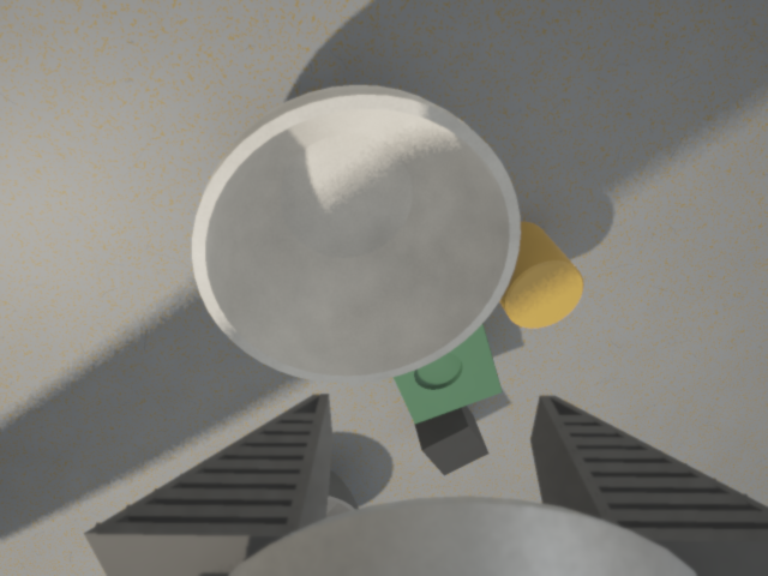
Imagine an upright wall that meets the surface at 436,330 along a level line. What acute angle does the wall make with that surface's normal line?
approximately 85°
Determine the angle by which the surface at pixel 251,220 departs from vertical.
approximately 39°
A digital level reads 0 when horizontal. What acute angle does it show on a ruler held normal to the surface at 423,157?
approximately 43°
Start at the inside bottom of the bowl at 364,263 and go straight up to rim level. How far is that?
approximately 5.4cm
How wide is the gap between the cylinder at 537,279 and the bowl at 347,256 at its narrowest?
approximately 1.9cm
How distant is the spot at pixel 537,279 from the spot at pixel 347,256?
approximately 8.7cm
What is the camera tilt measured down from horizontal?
approximately 55°
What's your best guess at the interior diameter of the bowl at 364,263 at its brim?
approximately 10.8cm
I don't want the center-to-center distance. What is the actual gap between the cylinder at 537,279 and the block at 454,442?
approximately 7.8cm
